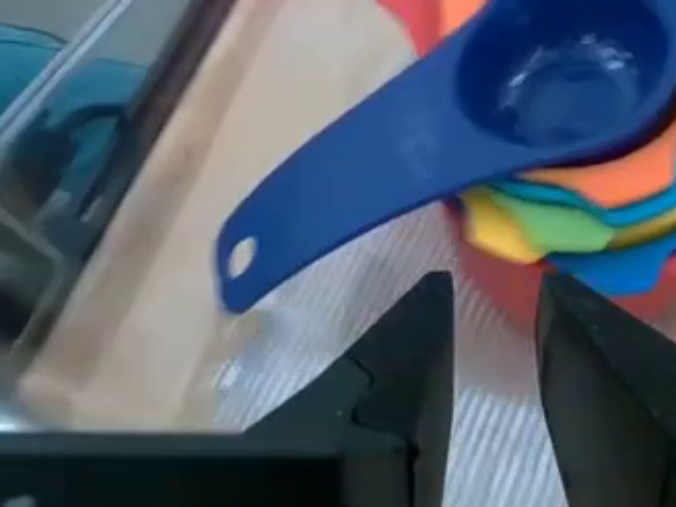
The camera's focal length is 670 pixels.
My fingers reach the measuring cups @ (604, 122) once I move three centimetres right, two centimetres up and five centimetres forward.
Projected onto the approach axis, the distance from the fingertips to the dark blue cup @ (561, 64) comes to seven centimetres.
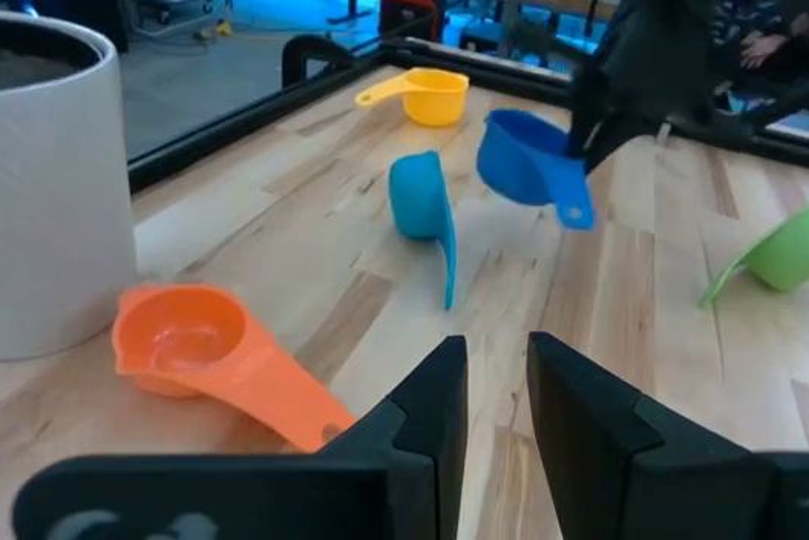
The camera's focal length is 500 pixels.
My fingers reach the white plant pot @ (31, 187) once I move nineteen centimetres left, two centimetres up and eleven centimetres forward.
Projected onto the approach axis, the distance from the fingertips to the light blue cup comes to twenty-six centimetres.
